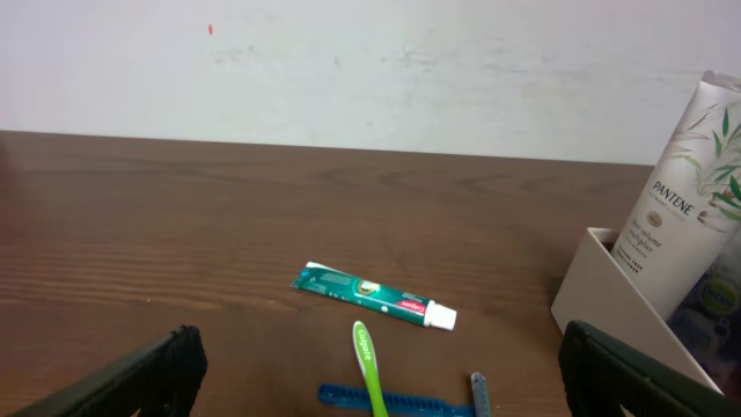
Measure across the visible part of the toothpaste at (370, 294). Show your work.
Actual span ≈ 14.0 cm
Opposite edges: (301, 274), (454, 320)
Span in the image = √((454 - 301)² + (320 - 274)²) = 160 px
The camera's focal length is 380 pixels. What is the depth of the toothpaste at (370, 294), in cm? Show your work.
Distance from the camera = focal length × actual span / span in the image = 380 × 14.0 / 160 = 33.2 cm
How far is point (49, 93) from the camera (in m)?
0.56
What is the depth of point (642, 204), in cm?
25.0
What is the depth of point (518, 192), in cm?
52.7
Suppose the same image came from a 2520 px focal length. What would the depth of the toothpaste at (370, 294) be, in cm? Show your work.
Distance from the camera = focal length × actual span / span in the image = 2520 × 14.0 / 160 = 220.5 cm
